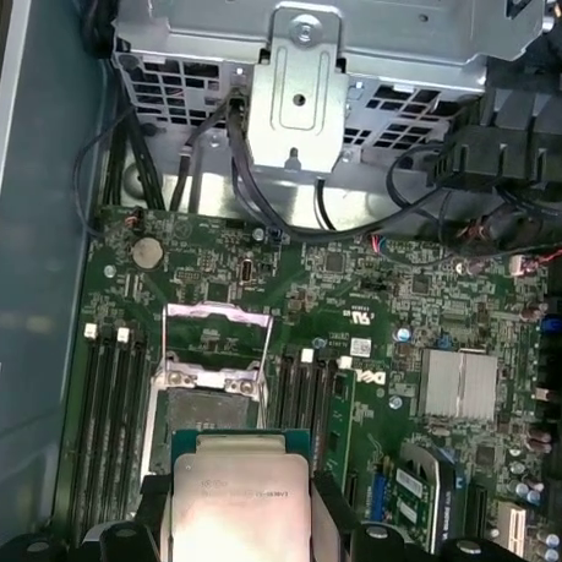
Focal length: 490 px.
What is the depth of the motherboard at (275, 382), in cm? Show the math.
Physical size ≈ 30.0 cm
Endpoints: (74, 365), (535, 406)
Size in pixels = √((535 - 74)² + (406 - 365)²) = 463 px
Distance from the camera = focal length · physical size / size in pixels = 490 · 30.0 / 463 = 31.7 cm
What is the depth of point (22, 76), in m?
0.18
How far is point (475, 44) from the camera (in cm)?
23.6
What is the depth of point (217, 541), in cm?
14.7
